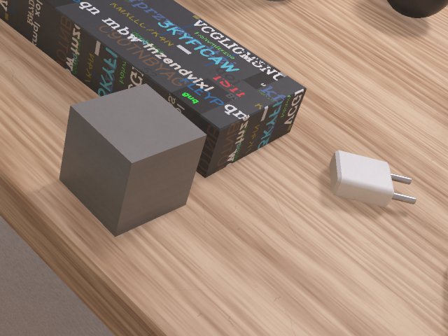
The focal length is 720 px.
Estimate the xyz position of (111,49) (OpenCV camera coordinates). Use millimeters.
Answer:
(-67, -70, 427)

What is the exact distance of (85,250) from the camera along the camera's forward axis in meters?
0.348

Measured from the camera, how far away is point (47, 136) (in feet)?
1.336

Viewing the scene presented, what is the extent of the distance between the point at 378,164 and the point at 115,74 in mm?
169

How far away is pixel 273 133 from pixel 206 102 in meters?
0.061

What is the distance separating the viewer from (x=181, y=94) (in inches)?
16.08

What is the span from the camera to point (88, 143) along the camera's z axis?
35.2cm

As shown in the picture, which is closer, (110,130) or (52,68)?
(110,130)

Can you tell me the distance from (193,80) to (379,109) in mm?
168

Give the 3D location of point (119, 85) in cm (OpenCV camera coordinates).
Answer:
(-6.3, -5.0, 43.3)

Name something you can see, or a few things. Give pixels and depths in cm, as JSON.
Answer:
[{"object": "plug", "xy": [365, 180], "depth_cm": 42.8}]

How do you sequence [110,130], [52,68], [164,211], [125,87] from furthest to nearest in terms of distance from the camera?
1. [52,68]
2. [125,87]
3. [164,211]
4. [110,130]

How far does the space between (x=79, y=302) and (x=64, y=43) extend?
39.17 inches

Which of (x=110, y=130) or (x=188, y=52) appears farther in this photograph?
(x=188, y=52)

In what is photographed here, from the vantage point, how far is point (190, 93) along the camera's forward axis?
41.2 cm

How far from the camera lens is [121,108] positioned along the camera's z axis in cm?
36.1

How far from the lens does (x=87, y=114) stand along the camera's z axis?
351 mm

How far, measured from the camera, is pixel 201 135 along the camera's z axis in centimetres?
36.1
